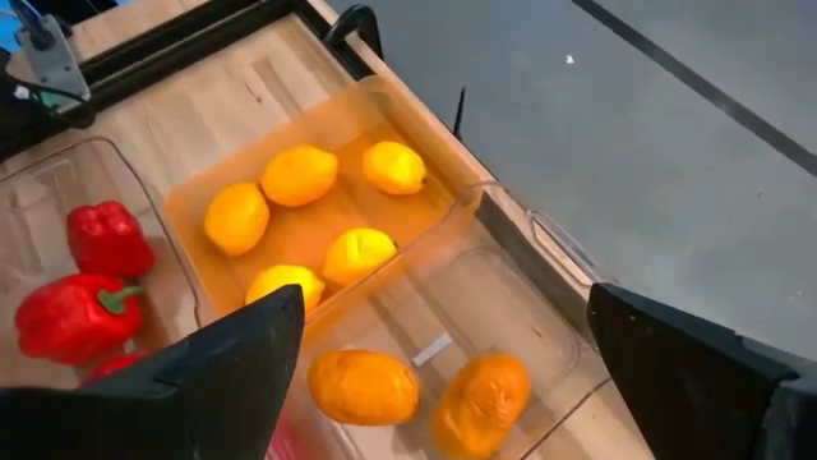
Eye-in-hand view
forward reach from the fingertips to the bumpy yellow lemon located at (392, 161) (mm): 318
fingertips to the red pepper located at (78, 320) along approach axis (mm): 198
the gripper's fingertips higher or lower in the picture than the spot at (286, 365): higher
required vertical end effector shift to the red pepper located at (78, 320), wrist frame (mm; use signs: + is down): 134
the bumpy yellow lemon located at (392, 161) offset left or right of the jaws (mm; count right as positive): -36
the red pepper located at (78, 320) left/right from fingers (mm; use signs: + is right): -293
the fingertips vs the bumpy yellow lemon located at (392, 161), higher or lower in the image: lower
